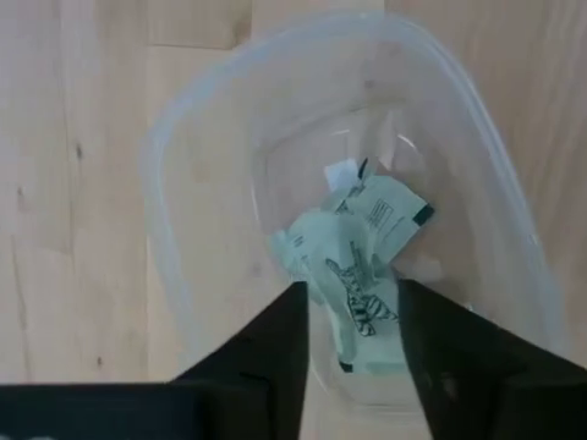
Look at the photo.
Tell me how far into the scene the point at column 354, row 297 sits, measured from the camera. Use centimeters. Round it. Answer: Approximately 13 centimeters.
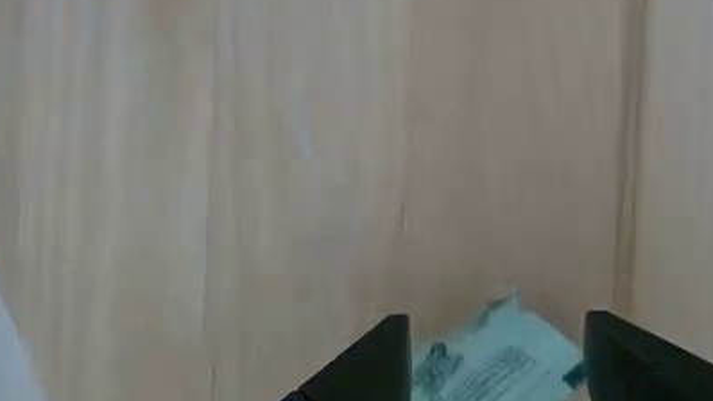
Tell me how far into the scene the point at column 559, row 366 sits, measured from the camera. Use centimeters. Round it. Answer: Approximately 12 centimeters.
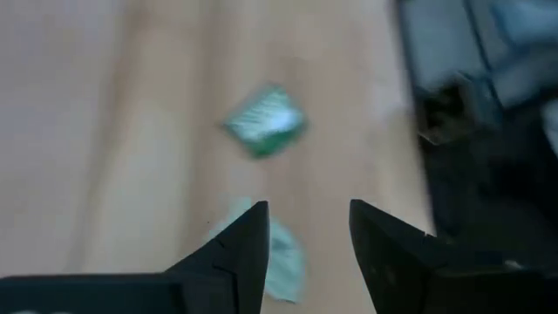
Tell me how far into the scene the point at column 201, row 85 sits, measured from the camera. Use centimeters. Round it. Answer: Approximately 18 centimeters.
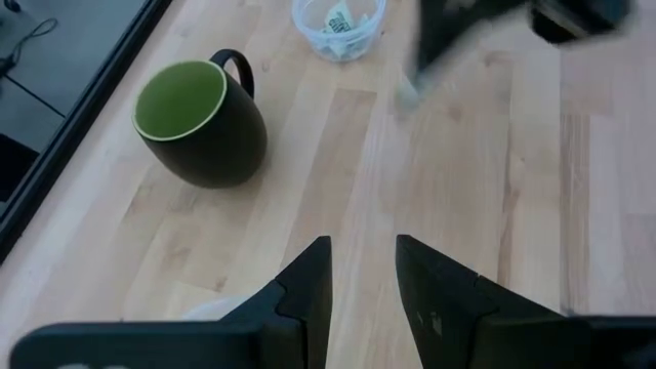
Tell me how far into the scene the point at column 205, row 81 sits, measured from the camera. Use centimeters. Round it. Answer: Approximately 29 centimeters.
